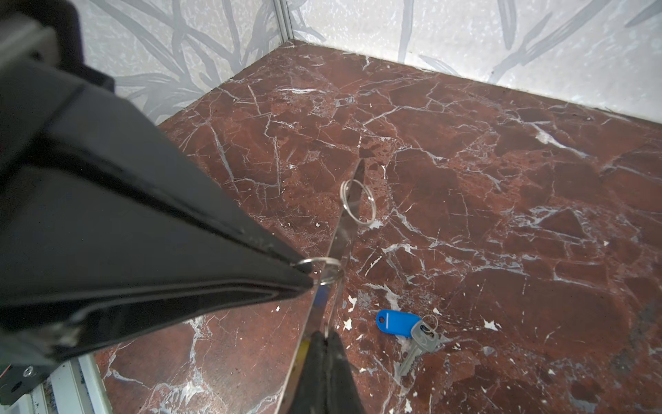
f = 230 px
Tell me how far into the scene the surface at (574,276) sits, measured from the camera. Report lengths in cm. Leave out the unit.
24.7
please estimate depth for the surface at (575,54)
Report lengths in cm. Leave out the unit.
37.6
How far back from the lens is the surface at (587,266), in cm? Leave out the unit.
25.0
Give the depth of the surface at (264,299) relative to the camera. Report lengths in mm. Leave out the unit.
87
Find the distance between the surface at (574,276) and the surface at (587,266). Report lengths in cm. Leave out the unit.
2.0
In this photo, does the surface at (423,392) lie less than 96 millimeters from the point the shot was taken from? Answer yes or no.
no
